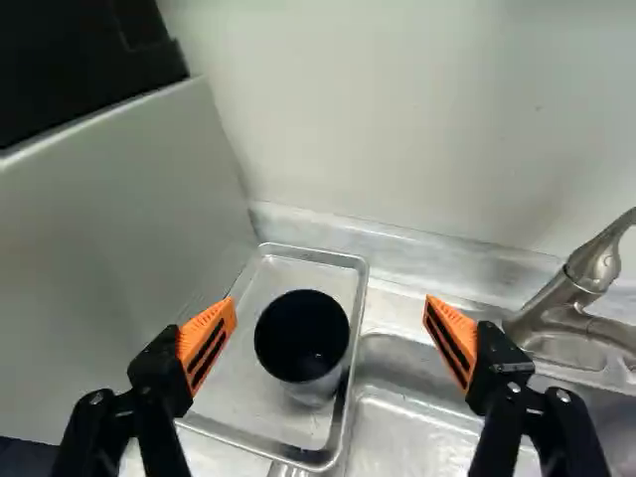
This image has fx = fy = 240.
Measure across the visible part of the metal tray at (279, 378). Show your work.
Real size ~ 32.1 cm
Endpoints: (254, 451), (325, 252)
Apparent size = sqrt((325 - 254)**2 + (451 - 252)**2) = 211 px
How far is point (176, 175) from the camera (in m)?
0.266
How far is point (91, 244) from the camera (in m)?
0.198
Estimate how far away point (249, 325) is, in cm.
40.0
